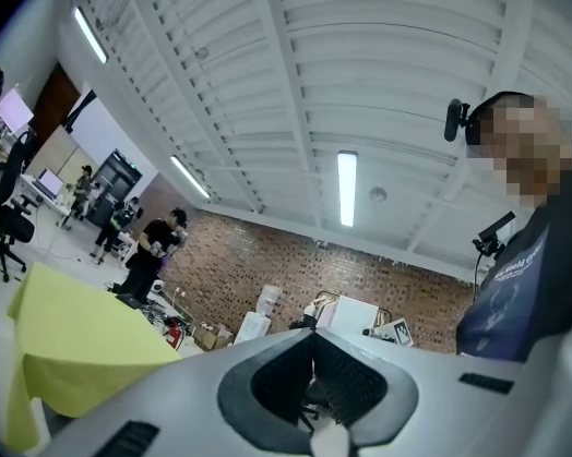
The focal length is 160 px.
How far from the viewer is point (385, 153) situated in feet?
5.200

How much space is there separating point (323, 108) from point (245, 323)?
9.847 ft

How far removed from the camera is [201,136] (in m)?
2.703

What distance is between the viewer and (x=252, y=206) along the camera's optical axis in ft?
12.363

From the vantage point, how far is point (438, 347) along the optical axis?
57.41 inches

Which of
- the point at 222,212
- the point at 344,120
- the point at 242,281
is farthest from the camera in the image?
the point at 222,212

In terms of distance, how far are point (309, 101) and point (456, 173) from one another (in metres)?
1.702

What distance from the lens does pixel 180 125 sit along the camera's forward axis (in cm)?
263.0

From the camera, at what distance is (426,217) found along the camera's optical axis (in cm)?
183.8

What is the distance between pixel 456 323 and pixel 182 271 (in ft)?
18.459

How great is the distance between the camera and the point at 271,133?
6.925 ft

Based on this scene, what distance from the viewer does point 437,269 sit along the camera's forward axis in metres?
2.080

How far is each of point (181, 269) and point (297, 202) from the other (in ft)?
10.423

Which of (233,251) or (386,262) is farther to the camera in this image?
(233,251)

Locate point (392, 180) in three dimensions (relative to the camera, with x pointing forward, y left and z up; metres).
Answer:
(1.812, -1.323, 0.643)

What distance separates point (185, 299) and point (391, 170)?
14.550 ft

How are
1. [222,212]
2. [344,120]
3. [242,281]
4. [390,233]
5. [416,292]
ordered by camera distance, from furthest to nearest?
[222,212], [242,281], [390,233], [416,292], [344,120]

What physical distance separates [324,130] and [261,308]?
2.607m

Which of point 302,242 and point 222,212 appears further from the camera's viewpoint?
point 222,212

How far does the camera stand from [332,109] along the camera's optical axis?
4.915ft

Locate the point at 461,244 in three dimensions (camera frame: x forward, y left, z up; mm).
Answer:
(1820, -2849, -197)

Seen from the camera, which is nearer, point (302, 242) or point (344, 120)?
point (344, 120)

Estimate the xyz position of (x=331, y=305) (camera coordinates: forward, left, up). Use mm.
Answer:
(1914, -565, -993)
